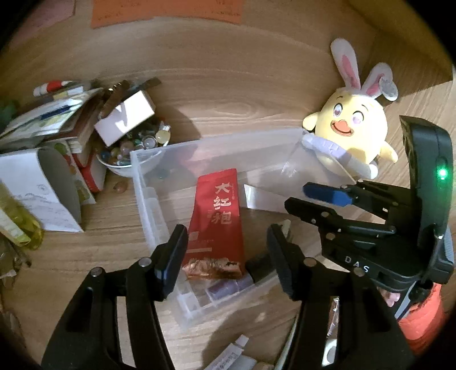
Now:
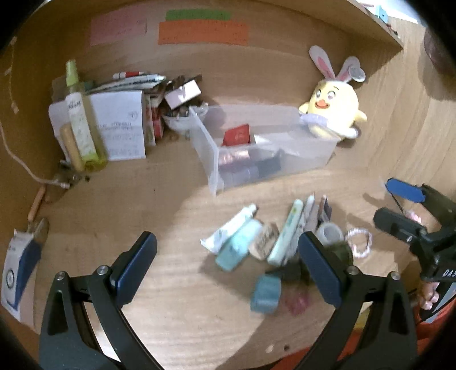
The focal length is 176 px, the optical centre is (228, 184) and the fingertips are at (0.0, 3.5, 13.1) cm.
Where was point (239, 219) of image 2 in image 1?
[227, 362]
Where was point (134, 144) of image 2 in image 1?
[63, 218]
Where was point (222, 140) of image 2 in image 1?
[192, 202]
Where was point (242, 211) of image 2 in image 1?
[229, 349]
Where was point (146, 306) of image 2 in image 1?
out of view
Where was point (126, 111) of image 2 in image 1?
[33, 182]
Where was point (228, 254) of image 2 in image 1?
out of view
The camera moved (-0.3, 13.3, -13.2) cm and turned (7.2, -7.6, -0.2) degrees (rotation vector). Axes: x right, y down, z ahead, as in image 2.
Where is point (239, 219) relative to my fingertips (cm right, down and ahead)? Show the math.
Match in image 1: (227, 362)
Lens distortion: too large to triangulate
Estimated depth ~ 21.0 cm
Right of the camera = (x - centre x) * depth / focal length = (239 - 228) * 21.0 / 176 = 1.3 cm
Down from the camera = (y - centre y) * depth / focal length = (219 - 184) * 21.0 / 176 = 4.2 cm
Offset = (right, down, depth) - fingertips = (1.3, 4.2, 21.0) - (0.0, 3.5, 13.1) = (1.3, 0.7, 7.9) cm
If I closed now, would that point be between the fingertips? no
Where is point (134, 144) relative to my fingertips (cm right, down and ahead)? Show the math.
Match in image 1: (63, 218)
Lens distortion: too large to triangulate
Estimated depth ~ 28.7 cm
Right of the camera ~ -17.4 cm
Down from the camera ~ -7.5 cm
Offset = (right, down, depth) - fingertips = (-17.4, -7.5, 28.7) - (0.0, 3.5, 13.1) = (-17.4, -11.0, 15.6) cm
If I closed now, would that point be between the fingertips? no
